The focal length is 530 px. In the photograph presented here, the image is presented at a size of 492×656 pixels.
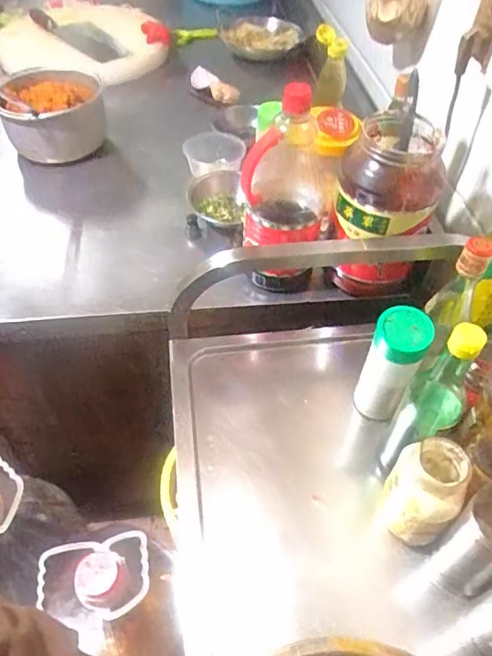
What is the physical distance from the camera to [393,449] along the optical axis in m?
0.635

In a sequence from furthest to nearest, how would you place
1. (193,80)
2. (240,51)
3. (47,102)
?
(240,51), (193,80), (47,102)

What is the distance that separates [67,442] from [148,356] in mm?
303

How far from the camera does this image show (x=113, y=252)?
2.946 feet

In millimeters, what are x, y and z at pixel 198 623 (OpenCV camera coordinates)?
(-95, 594, 1060)

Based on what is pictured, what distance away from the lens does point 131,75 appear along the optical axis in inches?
55.36

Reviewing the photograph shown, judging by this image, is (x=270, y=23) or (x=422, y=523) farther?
(x=270, y=23)

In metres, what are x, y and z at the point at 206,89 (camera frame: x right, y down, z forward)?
(-0.099, -0.594, 1.314)

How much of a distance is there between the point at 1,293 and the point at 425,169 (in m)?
0.617

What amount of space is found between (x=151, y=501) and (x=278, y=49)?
1206 millimetres

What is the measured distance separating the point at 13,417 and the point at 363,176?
28.00 inches

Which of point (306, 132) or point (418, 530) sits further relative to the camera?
point (306, 132)

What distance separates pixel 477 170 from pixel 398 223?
0.252 m

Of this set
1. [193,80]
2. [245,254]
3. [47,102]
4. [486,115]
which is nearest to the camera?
[245,254]

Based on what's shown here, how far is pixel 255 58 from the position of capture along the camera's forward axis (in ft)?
4.842

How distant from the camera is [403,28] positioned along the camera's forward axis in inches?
36.49

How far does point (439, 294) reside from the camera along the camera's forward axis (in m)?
0.626

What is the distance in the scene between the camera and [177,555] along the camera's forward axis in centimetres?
103.6

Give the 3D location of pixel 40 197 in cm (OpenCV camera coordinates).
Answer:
(-42.1, -26.6, 107.7)

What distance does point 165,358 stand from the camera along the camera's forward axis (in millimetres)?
884

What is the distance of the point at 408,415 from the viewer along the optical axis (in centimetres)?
60.3

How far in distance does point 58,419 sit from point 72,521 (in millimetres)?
209

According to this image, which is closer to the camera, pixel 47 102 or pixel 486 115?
pixel 486 115
